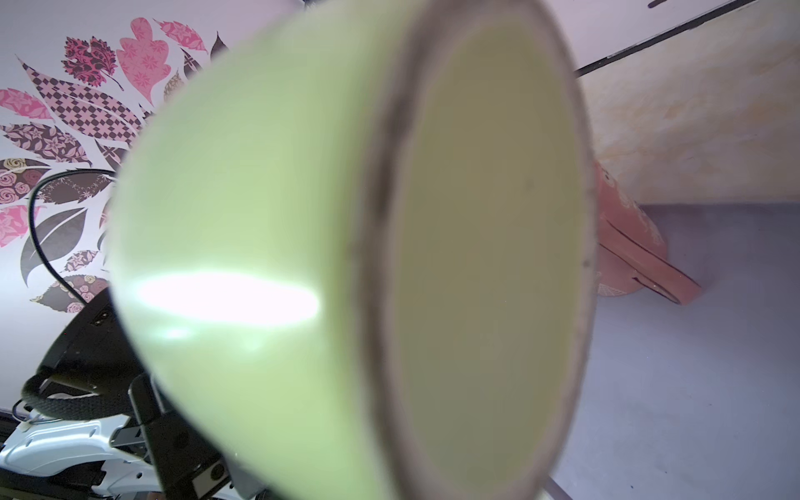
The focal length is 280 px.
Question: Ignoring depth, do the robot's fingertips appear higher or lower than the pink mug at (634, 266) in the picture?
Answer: Lower.

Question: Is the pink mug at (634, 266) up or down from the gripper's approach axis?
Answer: Down.

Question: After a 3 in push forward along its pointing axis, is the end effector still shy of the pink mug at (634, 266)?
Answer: Yes.

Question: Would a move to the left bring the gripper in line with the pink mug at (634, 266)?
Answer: No.

